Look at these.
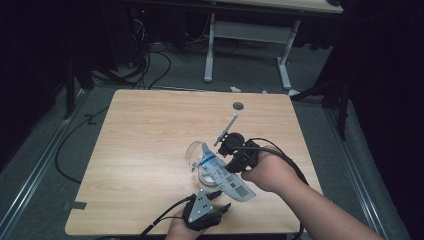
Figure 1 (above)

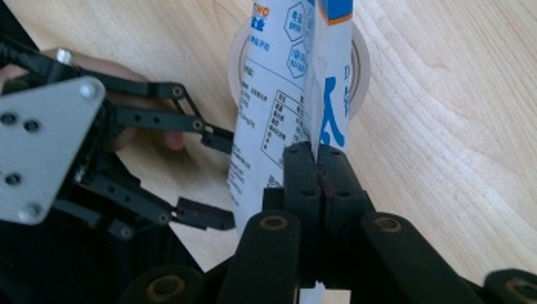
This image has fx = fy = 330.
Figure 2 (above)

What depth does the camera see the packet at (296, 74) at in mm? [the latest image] Somewhere near 144 millimeters.
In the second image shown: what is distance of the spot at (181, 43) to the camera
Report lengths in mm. It's about 277 millimeters away.
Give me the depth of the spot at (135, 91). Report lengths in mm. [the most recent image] About 211 millimeters from the camera.
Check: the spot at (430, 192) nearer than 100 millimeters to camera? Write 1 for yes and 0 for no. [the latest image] 0
